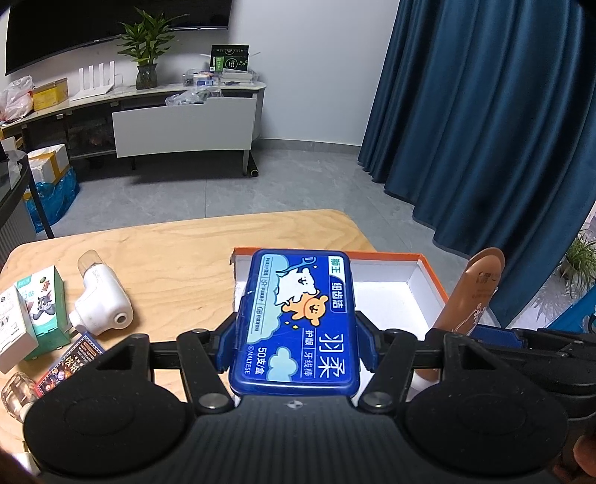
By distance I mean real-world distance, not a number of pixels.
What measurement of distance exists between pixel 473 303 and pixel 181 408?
18.4 cm

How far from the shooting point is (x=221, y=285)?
30.5 centimetres

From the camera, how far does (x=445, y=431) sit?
0.043 m

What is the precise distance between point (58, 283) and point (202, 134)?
0.964 meters

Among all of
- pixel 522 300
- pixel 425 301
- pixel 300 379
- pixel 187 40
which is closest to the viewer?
pixel 300 379

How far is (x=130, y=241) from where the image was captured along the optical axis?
33.2cm

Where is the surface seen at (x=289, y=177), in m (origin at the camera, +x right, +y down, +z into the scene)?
(-0.033, -0.397, 1.392)

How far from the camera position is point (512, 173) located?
0.774 m

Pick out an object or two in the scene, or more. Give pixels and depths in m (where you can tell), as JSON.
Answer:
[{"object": "wooden table", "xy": [179, 253], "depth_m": 0.331}, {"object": "green carton", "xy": [44, 300]}, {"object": "white carton", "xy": [12, 332]}, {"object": "white handheld gadget", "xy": [101, 300], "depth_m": 0.206}, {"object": "blue floss-pick case", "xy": [298, 320], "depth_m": 0.127}, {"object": "small clear bottle", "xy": [14, 390]}]

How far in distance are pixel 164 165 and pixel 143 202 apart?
360mm

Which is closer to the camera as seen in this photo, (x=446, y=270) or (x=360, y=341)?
(x=360, y=341)

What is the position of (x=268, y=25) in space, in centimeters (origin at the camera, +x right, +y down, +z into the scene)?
(-14.6, -121.1, 109.0)

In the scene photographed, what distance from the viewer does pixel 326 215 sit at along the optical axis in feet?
1.472

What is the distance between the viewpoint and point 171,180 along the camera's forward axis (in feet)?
3.964

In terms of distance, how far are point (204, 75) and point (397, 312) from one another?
1.289 meters

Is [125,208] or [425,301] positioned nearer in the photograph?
[425,301]

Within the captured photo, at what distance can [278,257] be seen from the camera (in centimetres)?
15.7

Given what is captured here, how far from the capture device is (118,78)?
102.6 cm
